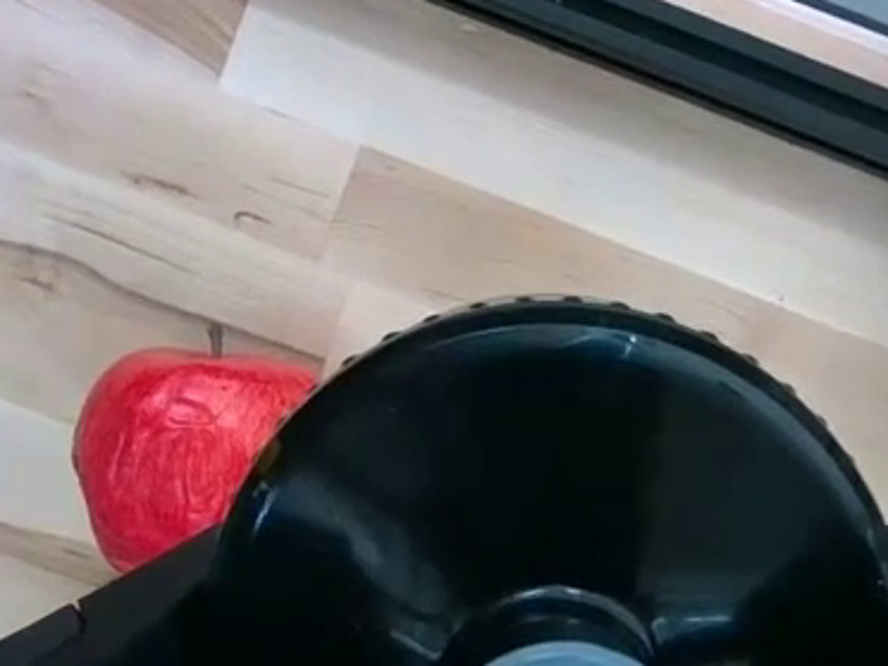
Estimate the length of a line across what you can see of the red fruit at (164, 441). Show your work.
Actual span ~ 6.1 cm
Opposite edges: (98, 538), (222, 359)
Apparent span = sqrt((222 - 98)**2 + (538 - 359)**2) = 218 px
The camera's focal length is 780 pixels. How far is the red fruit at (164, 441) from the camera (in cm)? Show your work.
Depth = focal length * actual span / apparent span = 780 * 6.1 / 218 = 21.8 cm
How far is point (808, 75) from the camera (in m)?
0.246
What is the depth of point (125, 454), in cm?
20.7
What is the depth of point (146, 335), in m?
0.279
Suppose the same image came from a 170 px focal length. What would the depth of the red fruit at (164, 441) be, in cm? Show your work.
Depth = focal length * actual span / apparent span = 170 * 6.1 / 218 = 4.8 cm
